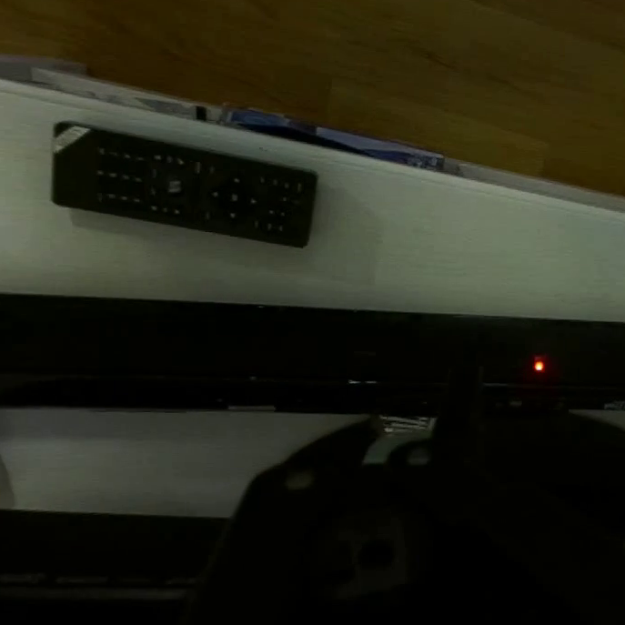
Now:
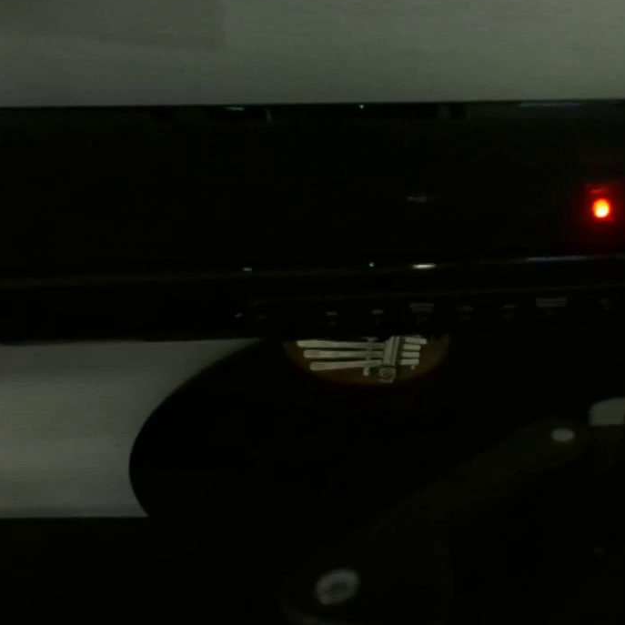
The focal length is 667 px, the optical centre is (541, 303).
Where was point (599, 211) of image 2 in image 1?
[546, 365]
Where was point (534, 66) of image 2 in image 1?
[517, 300]
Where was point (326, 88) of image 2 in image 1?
[422, 303]
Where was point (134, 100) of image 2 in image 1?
[334, 303]
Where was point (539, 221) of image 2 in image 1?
[521, 368]
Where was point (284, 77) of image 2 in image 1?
[404, 298]
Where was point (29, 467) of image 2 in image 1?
[204, 496]
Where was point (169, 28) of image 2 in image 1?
[359, 275]
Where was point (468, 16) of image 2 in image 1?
[490, 278]
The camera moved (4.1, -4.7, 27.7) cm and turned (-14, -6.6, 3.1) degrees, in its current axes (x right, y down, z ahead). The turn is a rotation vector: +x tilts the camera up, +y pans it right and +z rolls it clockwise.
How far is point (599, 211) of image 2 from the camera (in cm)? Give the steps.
Match in image 1: (546, 365)
Lens distortion: small
Without the rotation = (546, 365) rotated by (14, 6.6, -3.1) degrees = (623, 198)
Parallax in x = 623 - 599 = 24 px
Pixels from centre = 623 - 541 = 82 px
Depth = (focal length × move right - pixels from centre × move ahead) / parallax = (667 × 4.1 - 82 × 27.7) / 24 = (2734.7 - 2271.4) / 24 = 463.3 / 24 = 19.3 cm
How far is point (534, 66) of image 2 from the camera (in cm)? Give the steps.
Match in image 1: (517, 300)
Lens distortion: small
Without the rotation = (517, 300) rotated by (14, 6.6, -3.1) degrees = (590, 132)
Parallax in y = 132 - 66 = 66 px
Pixels from centre = 132 - 303 = -171 px
Depth = (focal length × move down - pixels from centre × move ahead) / parallax = (667 × (-4.7) - (-171) × 27.7) / 66 = (-3134.9 - (-4736.7)) / 66 = 1601.8 / 66 = 24.3 cm
